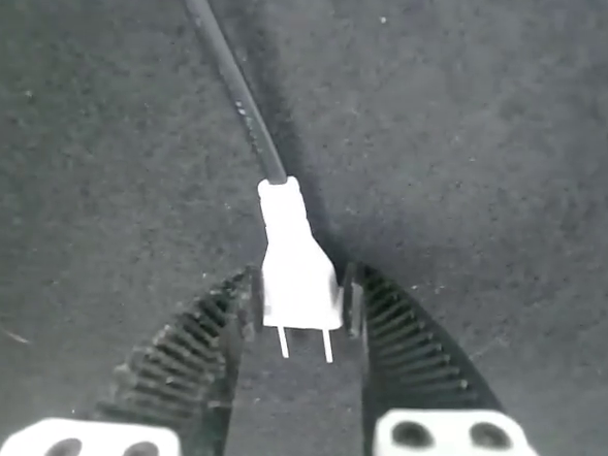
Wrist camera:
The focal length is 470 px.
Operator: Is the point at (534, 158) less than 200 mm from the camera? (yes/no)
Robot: Yes.
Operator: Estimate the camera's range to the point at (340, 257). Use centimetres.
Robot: 12.3 cm, roughly.
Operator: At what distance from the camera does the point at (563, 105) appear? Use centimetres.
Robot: The depth is 10.3 cm.
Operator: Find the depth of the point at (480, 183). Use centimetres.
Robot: About 11.2 cm.
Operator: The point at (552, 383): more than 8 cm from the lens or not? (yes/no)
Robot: Yes.
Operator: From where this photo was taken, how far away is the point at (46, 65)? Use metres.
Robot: Roughly 0.101 m.
